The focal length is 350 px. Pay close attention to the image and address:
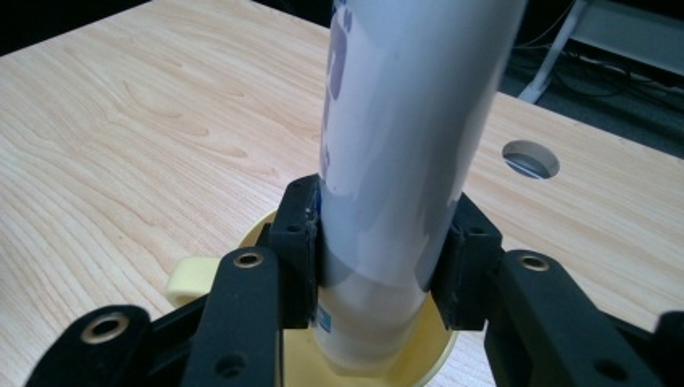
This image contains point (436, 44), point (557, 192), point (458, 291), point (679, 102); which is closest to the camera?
point (436, 44)

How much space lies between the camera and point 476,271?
3.08 inches

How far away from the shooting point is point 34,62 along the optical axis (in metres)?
0.402

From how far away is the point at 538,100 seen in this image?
1.546m

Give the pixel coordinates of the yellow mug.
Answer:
(421, 349)

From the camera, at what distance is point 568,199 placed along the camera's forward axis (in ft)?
0.948

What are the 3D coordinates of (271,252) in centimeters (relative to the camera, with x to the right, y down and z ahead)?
(-1.5, 1.3, 7.4)

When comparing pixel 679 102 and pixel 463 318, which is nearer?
pixel 463 318

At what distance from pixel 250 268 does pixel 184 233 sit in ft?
0.704

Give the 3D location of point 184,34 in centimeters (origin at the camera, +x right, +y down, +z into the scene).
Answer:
(-20.3, -20.6, 45.2)

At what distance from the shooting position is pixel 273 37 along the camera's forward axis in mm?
451

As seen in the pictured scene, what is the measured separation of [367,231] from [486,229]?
0.093 feet

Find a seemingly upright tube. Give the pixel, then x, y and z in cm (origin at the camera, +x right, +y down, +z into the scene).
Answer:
(404, 137), at (1.0, -0.9, 5.7)

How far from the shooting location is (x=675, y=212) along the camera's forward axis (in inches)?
11.13

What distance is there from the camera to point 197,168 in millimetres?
301

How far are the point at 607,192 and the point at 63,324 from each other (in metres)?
0.412

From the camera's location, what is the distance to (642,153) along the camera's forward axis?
1.074ft

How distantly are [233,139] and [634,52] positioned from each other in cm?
159.6

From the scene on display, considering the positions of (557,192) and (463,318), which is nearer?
(463,318)
